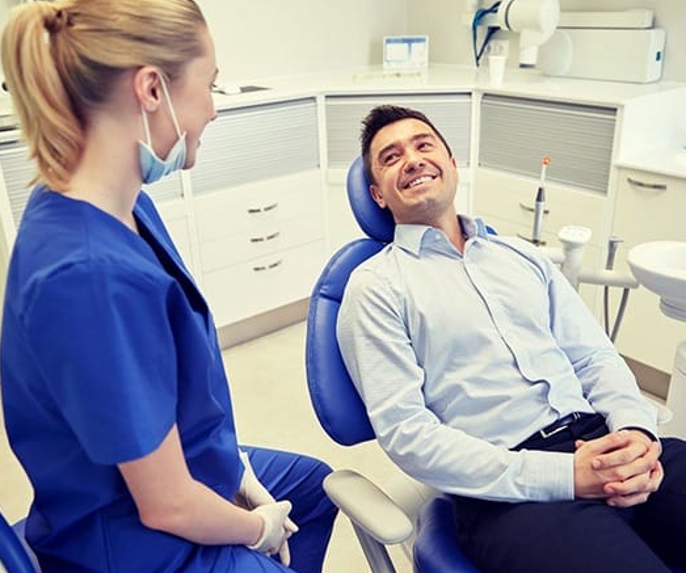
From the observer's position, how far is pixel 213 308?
8.83ft

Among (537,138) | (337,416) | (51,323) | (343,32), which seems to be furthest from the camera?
(343,32)

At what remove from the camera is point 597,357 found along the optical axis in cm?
142

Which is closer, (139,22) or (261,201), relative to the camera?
(139,22)

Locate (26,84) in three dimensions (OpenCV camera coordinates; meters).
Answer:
(-0.40, -0.25, 0.83)

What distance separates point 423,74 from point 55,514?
104 inches

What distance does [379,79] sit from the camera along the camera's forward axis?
294 cm

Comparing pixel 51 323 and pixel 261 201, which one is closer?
pixel 51 323

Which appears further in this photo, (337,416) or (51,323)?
(337,416)

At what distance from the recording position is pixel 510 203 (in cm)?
267

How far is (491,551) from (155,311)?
0.68 meters

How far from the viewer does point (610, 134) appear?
7.36 ft

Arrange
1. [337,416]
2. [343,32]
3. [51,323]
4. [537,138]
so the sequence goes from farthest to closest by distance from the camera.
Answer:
[343,32]
[537,138]
[337,416]
[51,323]

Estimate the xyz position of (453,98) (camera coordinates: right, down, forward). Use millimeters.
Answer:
(446, -759, 2690)

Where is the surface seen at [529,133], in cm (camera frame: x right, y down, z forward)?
(71, -58, 252)

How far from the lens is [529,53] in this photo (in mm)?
2669

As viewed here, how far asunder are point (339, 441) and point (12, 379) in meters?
0.60

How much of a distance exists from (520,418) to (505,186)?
5.19ft

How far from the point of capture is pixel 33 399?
0.88 m

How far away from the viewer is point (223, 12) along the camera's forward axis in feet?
9.31

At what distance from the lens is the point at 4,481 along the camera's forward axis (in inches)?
82.3

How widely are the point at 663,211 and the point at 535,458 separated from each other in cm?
133

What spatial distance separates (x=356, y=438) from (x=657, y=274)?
31.5 inches
